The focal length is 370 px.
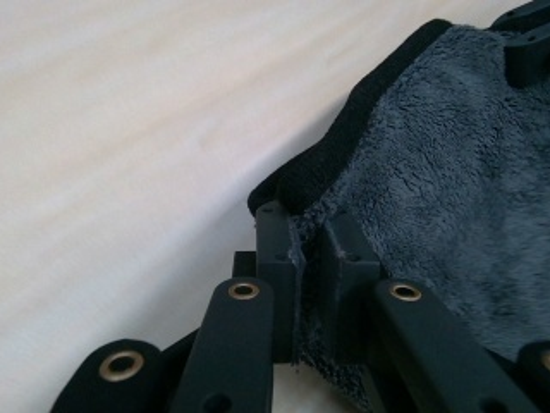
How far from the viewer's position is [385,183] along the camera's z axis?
14.5 cm

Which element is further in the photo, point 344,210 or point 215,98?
point 215,98

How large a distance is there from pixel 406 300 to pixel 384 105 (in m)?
0.090

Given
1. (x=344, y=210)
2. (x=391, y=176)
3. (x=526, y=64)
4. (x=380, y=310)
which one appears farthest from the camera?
(x=526, y=64)

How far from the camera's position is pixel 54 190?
0.152 meters

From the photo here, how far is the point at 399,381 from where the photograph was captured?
6.8 centimetres

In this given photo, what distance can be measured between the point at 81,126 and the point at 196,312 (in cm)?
10.4

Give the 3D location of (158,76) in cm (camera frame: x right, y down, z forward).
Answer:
(-6.2, -6.9, 19.7)

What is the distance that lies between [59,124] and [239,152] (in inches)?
3.32

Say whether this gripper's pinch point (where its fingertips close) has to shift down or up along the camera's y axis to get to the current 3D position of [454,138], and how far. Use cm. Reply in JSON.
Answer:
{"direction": "up", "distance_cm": 3.8}

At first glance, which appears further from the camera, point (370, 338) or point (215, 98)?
point (215, 98)

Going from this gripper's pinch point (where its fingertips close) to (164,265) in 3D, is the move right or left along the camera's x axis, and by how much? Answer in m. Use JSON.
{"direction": "left", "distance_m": 0.050}

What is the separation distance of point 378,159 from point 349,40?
0.457ft

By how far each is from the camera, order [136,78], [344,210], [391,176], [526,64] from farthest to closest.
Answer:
[136,78] > [526,64] > [391,176] > [344,210]

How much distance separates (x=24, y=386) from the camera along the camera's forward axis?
115mm

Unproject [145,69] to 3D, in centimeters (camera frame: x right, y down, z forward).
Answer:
(-7.0, -7.3, 19.9)

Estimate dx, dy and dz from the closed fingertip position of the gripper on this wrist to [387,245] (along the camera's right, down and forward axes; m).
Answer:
(0.036, 0.007, 0.032)

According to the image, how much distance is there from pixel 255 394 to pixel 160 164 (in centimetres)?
13.6

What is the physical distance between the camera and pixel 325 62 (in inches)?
8.97

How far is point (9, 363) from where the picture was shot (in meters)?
0.117

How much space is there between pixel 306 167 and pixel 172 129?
9.4 cm

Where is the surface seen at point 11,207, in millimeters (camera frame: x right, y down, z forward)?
(-105, 0, 145)

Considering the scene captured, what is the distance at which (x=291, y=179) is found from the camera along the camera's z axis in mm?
107

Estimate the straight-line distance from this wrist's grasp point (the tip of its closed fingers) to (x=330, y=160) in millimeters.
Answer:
24

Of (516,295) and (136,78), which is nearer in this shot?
(516,295)

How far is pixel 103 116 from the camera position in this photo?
17.7 centimetres

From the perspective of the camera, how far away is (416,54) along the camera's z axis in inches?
6.18
